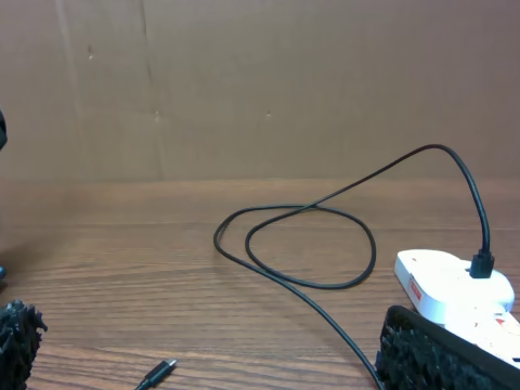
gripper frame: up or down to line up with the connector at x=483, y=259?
Down.
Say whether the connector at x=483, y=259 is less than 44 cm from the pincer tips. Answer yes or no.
Yes.
